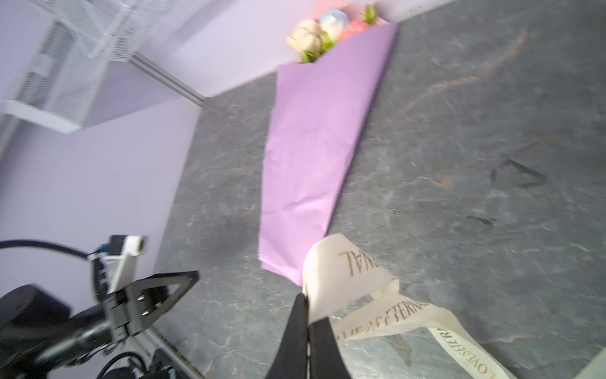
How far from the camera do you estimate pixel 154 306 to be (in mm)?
344

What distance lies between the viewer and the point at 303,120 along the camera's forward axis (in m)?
0.42

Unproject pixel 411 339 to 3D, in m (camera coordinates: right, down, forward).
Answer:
(0.137, 0.175, 0.274)

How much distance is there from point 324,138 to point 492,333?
325 mm

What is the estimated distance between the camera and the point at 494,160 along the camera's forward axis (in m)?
0.27

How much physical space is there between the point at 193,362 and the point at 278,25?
2.433 feet

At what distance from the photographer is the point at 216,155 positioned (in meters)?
0.66

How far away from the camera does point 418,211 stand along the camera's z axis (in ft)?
1.00

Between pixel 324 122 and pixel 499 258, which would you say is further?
pixel 324 122

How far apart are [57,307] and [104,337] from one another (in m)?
0.07

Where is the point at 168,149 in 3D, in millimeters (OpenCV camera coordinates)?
(-478, -136, 770)

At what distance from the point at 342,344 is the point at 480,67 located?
1.407 feet

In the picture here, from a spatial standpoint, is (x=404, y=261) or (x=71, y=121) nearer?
(x=404, y=261)

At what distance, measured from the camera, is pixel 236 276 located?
0.48m

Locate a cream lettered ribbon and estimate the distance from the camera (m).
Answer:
(339, 269), 0.092 m

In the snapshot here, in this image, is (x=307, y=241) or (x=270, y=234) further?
(x=270, y=234)

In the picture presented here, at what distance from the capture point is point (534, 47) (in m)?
0.27

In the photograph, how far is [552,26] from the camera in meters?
0.27
